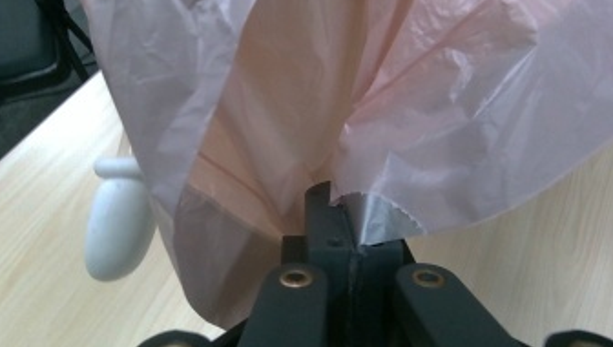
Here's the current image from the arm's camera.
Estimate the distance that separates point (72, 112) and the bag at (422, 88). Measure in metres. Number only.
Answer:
0.451
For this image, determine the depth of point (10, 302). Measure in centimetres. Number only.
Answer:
32.0
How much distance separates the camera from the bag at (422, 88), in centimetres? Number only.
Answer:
8.5
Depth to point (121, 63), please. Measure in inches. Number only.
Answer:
3.1
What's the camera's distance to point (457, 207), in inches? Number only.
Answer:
3.3
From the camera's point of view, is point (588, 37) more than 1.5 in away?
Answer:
yes
